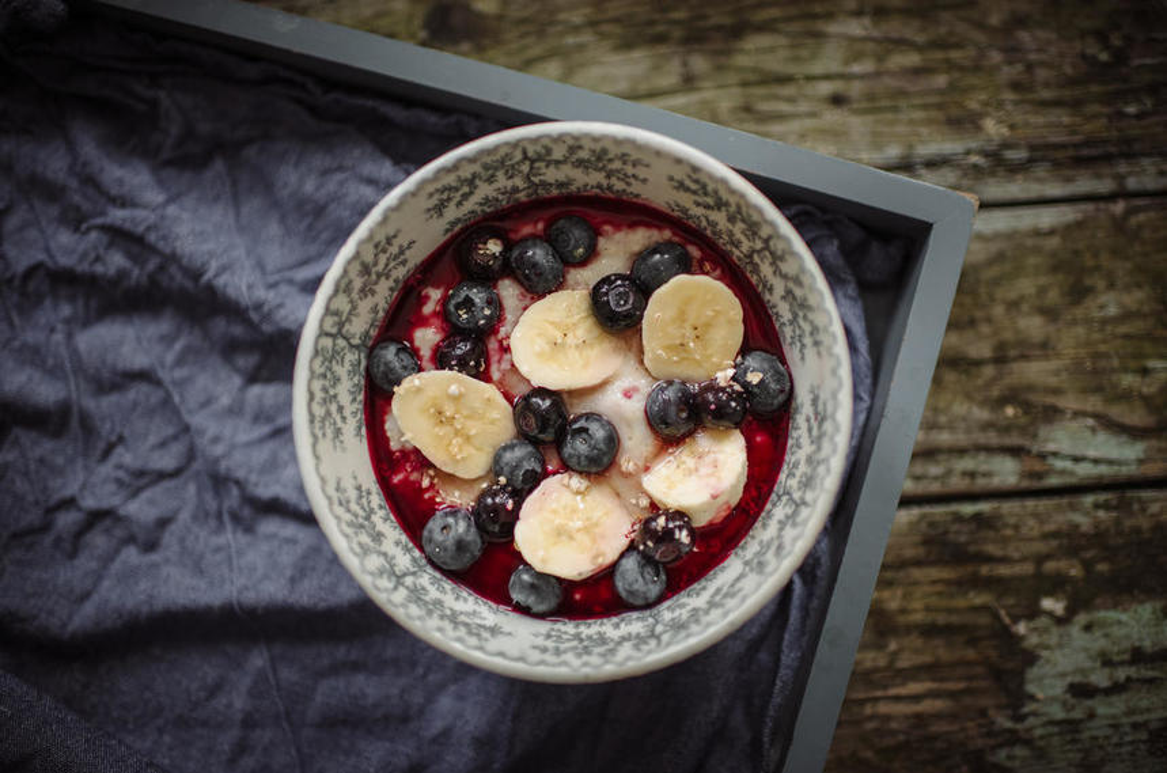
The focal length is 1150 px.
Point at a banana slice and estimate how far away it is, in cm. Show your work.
Location: (453, 420)
Opposite edges: (397, 387), (497, 446)
Size in the image = sqrt((497 - 397)^2 + (446 - 387)^2) = 116 px
Actual size ≈ 3.4 cm
Distance = focal length * actual size / size in the image = 1150 * 3.4 / 116 = 33.7 cm
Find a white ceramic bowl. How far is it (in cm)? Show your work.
Location: (424, 232)
Opposite edges: (461, 656), (669, 139)
Size in the image = sqrt((669 - 461)^2 + (656 - 139)^2) = 557 px
Actual size ≈ 15.6 cm
Distance = focal length * actual size / size in the image = 1150 * 15.6 / 557 = 32.2 cm
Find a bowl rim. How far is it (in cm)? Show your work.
Location: (655, 655)
Opposite edges: (415, 170), (720, 639)
Size in the image = sqrt((720 - 415)^2 + (639 - 170)^2) = 559 px
Actual size ≈ 15.2 cm
Distance = focal length * actual size / size in the image = 1150 * 15.2 / 559 = 31.3 cm
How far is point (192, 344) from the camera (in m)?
0.382
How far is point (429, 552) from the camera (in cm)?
33.4
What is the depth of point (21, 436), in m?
0.385
